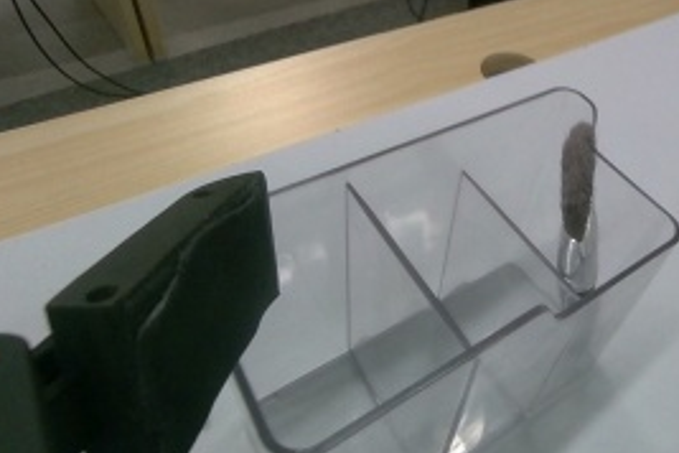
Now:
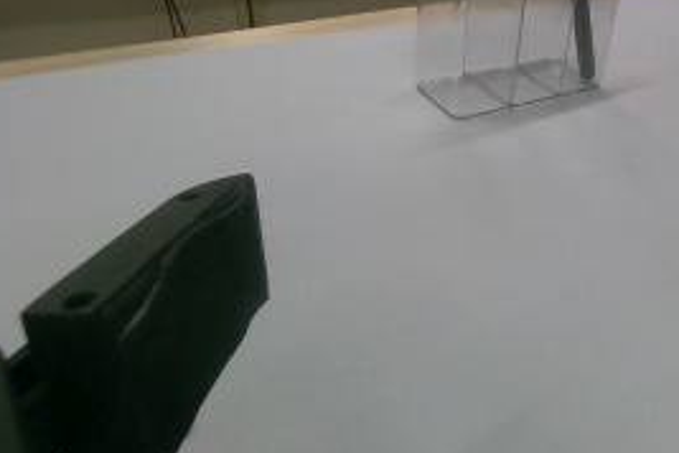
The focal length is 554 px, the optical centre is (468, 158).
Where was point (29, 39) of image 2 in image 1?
out of view
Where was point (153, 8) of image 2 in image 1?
out of view
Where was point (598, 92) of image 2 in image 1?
[595, 383]
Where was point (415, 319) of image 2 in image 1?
out of view
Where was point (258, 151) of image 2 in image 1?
out of view
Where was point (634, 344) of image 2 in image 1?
out of view
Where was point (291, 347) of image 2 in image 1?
out of view
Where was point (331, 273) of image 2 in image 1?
out of view
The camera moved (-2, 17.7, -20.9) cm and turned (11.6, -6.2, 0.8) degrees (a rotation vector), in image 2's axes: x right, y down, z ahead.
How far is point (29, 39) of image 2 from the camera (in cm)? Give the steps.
Same point in image 1: out of view, so can't triangulate
Estimated depth ≈ 120.5 cm
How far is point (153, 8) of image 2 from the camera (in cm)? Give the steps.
Same point in image 1: out of view, so can't triangulate
Estimated depth ≈ 132.2 cm
